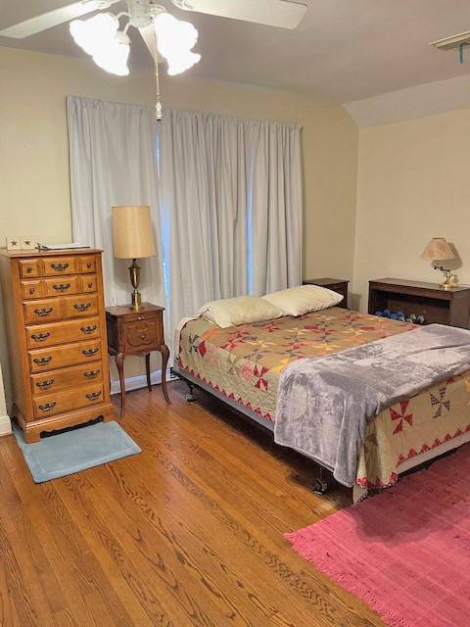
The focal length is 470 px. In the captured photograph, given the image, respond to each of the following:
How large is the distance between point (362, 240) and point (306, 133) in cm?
134

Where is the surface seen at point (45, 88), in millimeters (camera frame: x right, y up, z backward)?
(-1298, 1539, -3197)

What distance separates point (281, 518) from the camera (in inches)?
86.9

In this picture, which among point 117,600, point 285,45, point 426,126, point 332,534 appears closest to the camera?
point 117,600

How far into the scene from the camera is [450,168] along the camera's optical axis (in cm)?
433

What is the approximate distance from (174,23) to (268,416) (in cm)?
196

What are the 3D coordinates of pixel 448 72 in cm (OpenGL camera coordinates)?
(168, 190, -368)

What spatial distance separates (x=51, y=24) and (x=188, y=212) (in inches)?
79.5

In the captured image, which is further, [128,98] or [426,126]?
[426,126]

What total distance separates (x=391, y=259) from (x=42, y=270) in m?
3.55

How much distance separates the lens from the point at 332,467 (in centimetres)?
223

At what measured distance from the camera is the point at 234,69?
11.6 ft

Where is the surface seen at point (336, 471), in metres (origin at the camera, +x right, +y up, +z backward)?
(0.47, -0.73, -2.16)

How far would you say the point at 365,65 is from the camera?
3.46 m

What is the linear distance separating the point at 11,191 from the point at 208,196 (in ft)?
5.02

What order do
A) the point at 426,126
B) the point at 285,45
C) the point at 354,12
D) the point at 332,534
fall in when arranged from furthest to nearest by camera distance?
the point at 426,126 → the point at 285,45 → the point at 354,12 → the point at 332,534

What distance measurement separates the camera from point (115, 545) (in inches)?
80.3

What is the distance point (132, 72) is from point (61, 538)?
3.15 metres

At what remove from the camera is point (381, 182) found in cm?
492

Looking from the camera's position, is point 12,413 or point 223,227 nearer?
point 12,413

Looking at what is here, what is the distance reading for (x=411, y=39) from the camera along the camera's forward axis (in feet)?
9.70

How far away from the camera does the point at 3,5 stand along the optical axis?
236 cm

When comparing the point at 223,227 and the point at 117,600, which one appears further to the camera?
the point at 223,227
